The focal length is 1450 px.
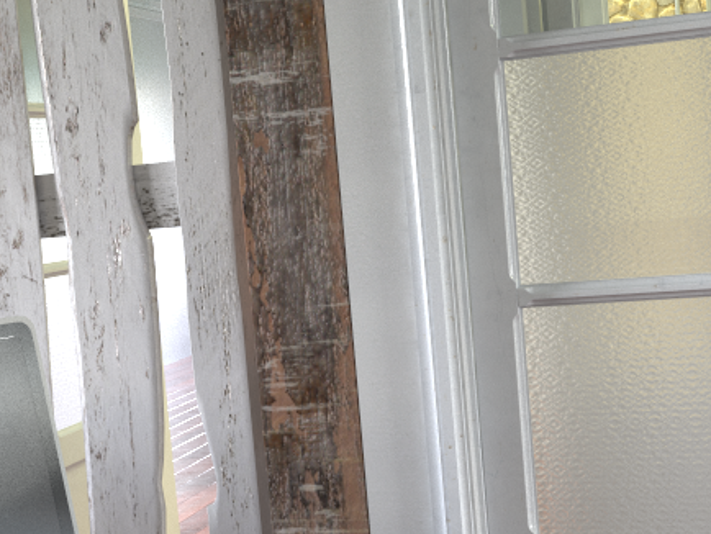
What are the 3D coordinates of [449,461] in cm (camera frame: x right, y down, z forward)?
(16, 32, 243)

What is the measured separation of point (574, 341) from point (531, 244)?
0.18 m

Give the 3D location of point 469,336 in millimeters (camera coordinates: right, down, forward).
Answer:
(191, 118, 2463)

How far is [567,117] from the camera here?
242 cm

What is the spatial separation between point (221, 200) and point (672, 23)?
0.82m

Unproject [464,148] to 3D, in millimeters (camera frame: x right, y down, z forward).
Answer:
(181, -198, 2450)

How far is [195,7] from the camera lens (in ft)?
8.39

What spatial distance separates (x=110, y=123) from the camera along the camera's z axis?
2622 millimetres

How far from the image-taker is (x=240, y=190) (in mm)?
2574

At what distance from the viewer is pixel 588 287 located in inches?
95.3

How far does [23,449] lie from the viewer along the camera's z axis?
59.8 inches

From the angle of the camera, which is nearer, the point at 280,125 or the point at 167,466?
the point at 280,125

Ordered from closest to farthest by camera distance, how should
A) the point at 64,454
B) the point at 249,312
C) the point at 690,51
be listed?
the point at 690,51
the point at 249,312
the point at 64,454

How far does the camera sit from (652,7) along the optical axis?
2365mm

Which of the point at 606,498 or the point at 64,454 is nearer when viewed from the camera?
the point at 606,498

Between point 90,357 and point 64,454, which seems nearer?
point 90,357

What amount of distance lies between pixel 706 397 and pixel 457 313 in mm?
422

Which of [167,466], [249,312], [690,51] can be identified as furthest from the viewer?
[167,466]

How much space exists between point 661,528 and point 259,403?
721mm

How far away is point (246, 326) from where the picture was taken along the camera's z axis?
2.59 metres

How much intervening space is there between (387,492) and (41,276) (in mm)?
765

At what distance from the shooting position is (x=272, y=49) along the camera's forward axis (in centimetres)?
248

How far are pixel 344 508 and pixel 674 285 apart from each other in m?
0.67
